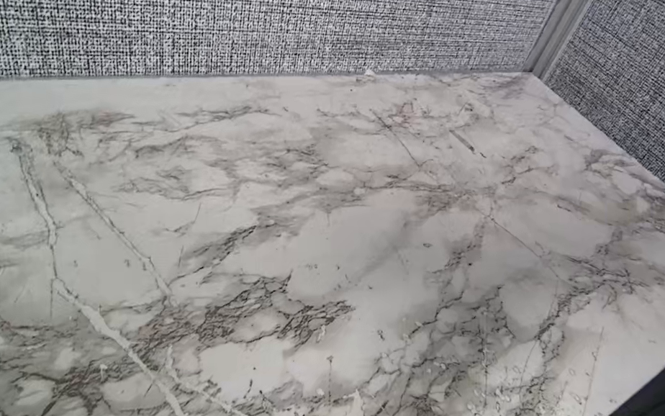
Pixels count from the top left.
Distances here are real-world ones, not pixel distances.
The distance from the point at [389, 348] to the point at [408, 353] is 1.5 centimeters.
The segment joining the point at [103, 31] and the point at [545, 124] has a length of 59.4 centimeters.
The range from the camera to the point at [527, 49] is 86.2 centimeters.
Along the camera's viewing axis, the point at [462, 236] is 48.2 centimeters out.
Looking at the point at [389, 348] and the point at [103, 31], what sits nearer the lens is the point at [389, 348].
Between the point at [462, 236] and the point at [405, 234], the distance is 6.3 centimeters.
